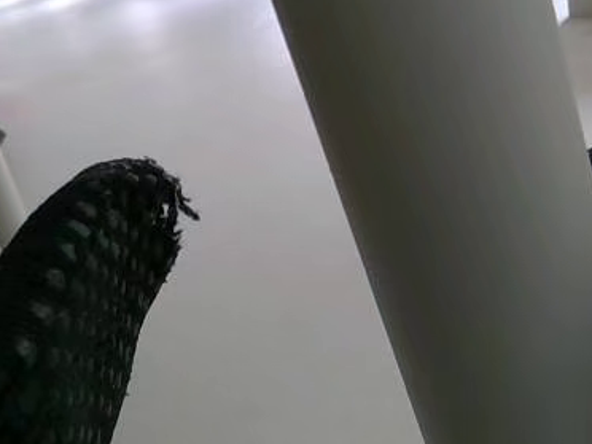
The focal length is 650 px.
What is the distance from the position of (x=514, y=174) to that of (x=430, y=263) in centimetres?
1.3

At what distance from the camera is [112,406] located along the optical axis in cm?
7.7

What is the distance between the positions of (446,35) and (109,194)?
0.147 feet

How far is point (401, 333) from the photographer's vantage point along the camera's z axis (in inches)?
3.08

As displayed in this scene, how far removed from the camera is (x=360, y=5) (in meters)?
0.06

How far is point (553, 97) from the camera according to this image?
6.5 cm

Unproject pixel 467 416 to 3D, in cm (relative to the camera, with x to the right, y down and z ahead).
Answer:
(2.0, 2.2, 7.7)

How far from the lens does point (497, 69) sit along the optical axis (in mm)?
61

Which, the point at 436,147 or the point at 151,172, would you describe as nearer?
the point at 436,147

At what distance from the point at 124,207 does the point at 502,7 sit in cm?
5.0

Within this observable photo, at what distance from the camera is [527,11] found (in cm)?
6.2

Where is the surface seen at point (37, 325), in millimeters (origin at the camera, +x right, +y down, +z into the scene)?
(-25, 10, 63)

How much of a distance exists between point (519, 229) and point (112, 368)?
0.156 feet

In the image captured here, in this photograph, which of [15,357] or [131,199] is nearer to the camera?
[15,357]

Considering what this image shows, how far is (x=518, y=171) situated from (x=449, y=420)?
0.106 feet

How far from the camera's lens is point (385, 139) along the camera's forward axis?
6.5 centimetres

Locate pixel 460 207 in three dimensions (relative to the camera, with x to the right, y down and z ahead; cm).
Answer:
(1.7, -0.2, 6.6)

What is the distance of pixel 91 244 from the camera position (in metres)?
0.07

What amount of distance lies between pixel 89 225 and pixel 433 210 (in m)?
0.04

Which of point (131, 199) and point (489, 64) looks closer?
point (489, 64)

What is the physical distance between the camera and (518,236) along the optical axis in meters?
0.07
